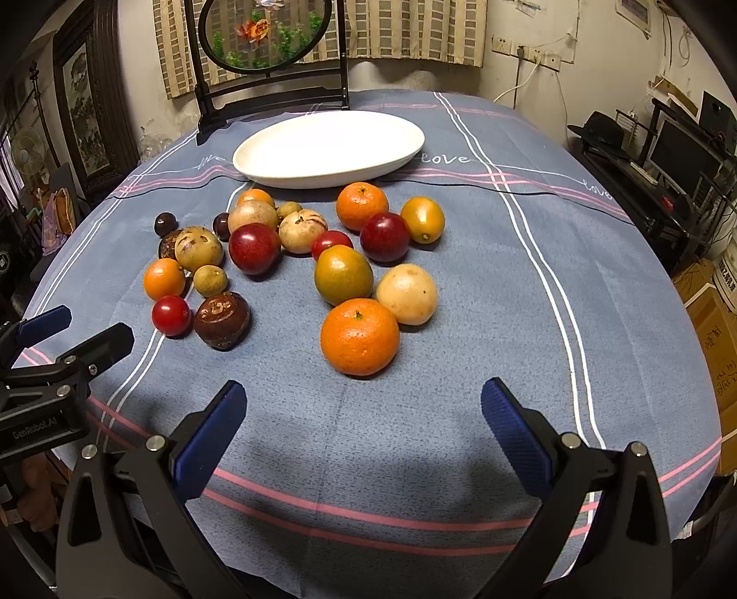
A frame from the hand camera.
- Let me know the depth of the surface at (512, 512). A rough figure will do.
- ~4 in.
- Depth reading at the surface at (329, 491)? A rough figure will do.
- ~4 in.
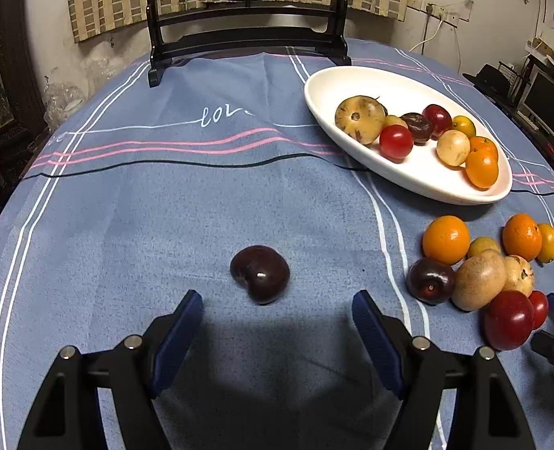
- Let me know the depth of the surface at (237, 410). A rough figure will do.
- ~4 in.
- Depth reading at the surface at (215, 237)? A rough figure will do.
- ~6 in.
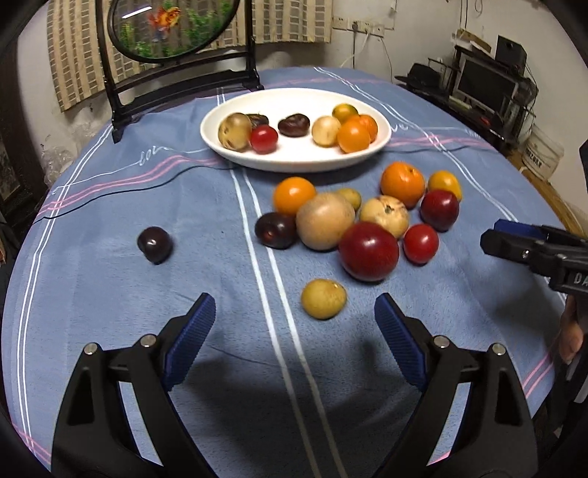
- Let me know the depth of the surface at (392, 72). A rough figure will do.
- ~42 in.
- Depth reading at the surface at (252, 390)? A rough figure will do.
- ~4 in.
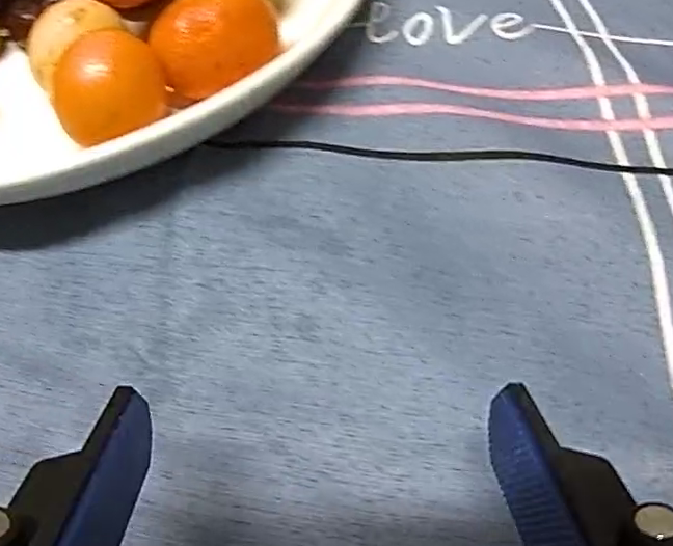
- Let me know the depth of the surface at (173, 418). A rough figure will do.
- ~6 in.
- Depth reading at the surface at (16, 106)? A rough figure will do.
- ~9 in.
